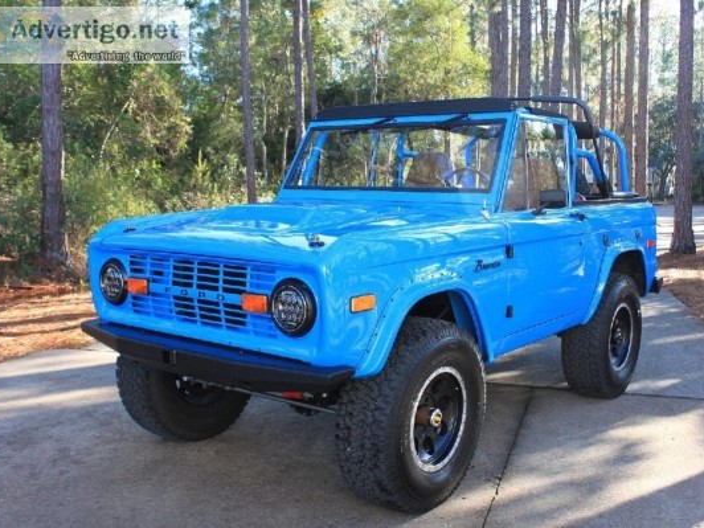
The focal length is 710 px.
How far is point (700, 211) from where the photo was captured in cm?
3956

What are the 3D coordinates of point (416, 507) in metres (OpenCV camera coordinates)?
(0.31, 1.16, 3.39)

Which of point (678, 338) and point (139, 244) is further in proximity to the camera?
point (678, 338)

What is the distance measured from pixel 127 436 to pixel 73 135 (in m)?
17.3

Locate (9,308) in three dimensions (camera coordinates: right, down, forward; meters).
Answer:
(-4.29, 0.56, 8.96)

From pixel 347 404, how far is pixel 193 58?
2910 cm

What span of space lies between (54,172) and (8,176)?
13.5ft

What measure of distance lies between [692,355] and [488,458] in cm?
318

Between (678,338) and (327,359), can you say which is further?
(678,338)

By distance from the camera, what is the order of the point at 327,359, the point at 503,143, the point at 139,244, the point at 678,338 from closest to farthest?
the point at 327,359
the point at 139,244
the point at 503,143
the point at 678,338

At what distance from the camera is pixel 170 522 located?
3.40 meters

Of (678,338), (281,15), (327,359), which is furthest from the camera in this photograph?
(281,15)

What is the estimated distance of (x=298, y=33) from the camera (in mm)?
19349

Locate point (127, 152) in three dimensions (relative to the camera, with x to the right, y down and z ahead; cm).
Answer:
(-677, -335, 2150)

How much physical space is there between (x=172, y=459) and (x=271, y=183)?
2668 cm

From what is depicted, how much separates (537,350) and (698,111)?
58807mm

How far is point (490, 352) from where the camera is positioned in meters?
3.93

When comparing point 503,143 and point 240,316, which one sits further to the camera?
point 503,143

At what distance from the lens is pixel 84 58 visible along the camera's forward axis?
19.5m

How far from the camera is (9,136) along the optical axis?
1812cm

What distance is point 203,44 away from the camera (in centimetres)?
3021

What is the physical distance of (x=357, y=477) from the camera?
3.24 metres

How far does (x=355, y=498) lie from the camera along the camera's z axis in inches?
143
